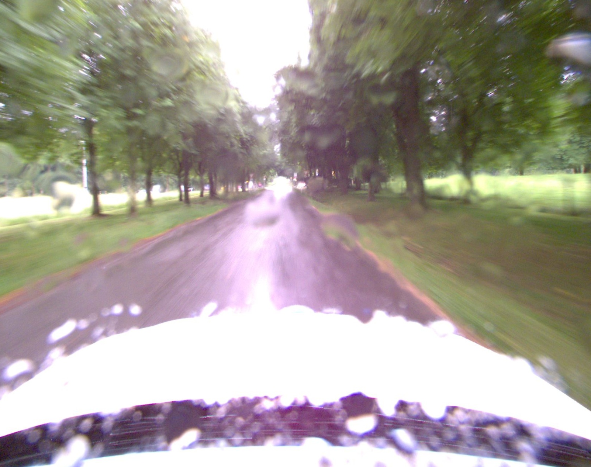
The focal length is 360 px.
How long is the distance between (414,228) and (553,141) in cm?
6363

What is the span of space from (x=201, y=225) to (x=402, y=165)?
25.9 metres

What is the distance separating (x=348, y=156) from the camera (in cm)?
5882

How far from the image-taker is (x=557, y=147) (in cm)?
5953

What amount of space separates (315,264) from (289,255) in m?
1.00

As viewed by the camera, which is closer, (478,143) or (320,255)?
(320,255)

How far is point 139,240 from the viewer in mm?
10423

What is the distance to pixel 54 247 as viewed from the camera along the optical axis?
10.0 meters

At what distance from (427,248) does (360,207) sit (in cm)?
1241

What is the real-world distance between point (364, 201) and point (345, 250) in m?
18.2

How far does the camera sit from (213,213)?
64.7ft

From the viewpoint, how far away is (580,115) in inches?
577

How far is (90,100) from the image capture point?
12839 millimetres

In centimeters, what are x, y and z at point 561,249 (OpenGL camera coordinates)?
(555, -28, -802)

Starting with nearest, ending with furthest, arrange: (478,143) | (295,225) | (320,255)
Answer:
(320,255)
(295,225)
(478,143)

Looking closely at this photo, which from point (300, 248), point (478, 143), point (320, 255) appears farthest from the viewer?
point (478, 143)

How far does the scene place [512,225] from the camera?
11093mm

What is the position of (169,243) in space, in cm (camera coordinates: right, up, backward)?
(-340, -24, -950)

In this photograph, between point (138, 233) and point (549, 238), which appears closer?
point (549, 238)

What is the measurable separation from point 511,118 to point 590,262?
14.1 m

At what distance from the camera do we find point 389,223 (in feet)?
47.7

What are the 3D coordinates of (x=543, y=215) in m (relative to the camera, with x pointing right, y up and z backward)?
(9.23, 0.76, -14.10)

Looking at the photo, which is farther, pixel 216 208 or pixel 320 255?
pixel 216 208
